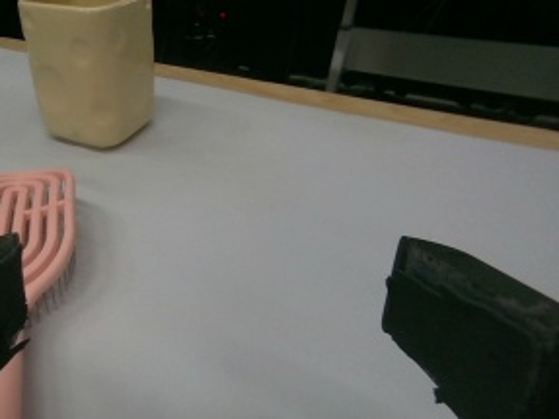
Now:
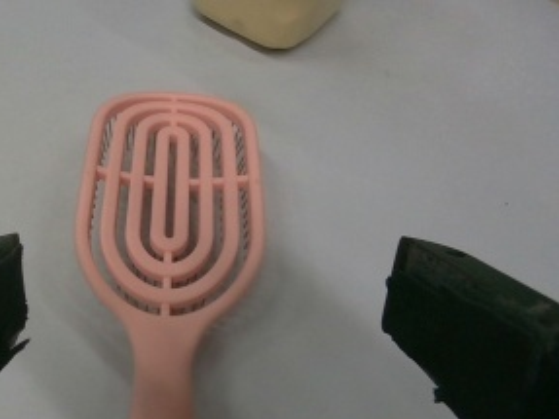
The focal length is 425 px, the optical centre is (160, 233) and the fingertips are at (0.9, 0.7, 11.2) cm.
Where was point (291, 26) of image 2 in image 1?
[110, 127]
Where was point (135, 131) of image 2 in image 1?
out of view
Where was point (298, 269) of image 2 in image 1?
[123, 269]
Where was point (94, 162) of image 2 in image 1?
out of view
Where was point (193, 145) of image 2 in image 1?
[30, 193]
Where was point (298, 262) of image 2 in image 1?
[123, 264]
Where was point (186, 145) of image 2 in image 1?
[24, 194]
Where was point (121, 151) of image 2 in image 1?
out of view
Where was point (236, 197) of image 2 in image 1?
[56, 214]
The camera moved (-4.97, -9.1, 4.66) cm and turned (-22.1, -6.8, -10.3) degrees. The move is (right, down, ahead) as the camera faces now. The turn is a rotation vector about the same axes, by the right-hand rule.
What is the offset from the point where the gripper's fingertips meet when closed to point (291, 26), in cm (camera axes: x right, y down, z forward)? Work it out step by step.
Match in image 1: (110, 127)
Lens distortion: small
Corrected for the turn = (110, 127) rotated by (22.1, 6.8, 10.3) degrees = (197, -80)
Shift in y = -80 - 26 = -106 px
Pixels from centre = -80 - 233 = -313 px
Depth = (focal length × move down - pixels from centre × move ahead) / shift = (425 × (-9.1) - (-313) × 4.66) / (-106) = (-3867.5 - (-1458.58)) / (-106) = -2408.92 / (-106) = 22.7 cm
Right of the camera = (x - centre x) × depth / focal length = (291 - 160) × 22.7 / 425 = 7.0 cm
Down from the camera = (y - centre y) × depth / focal length = (26 - 233) × 22.7 / 425 = -11.1 cm
From the fingertips = (right, down, depth) - fingertips = (7.0, -11.1, 22.7) - (0.9, 0.7, 11.2) = (6.1, -11.8, 11.5) cm
Between the fingers? no
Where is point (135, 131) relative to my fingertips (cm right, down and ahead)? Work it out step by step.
Match in image 1: out of view, so can't triangulate
Estimated depth ≈ 19.0 cm
Right of the camera = (x - centre x) × depth / focal length = (135 - 160) × 19.0 / 425 = -1.1 cm
Down from the camera = (y - centre y) × depth / focal length = (131 - 233) × 19.0 / 425 = -4.6 cm
From the fingertips = (right, down, depth) - fingertips = (-1.1, -4.6, 19.0) - (0.9, 0.7, 11.2) = (-2.0, -5.3, 7.8) cm
Between the fingers? no
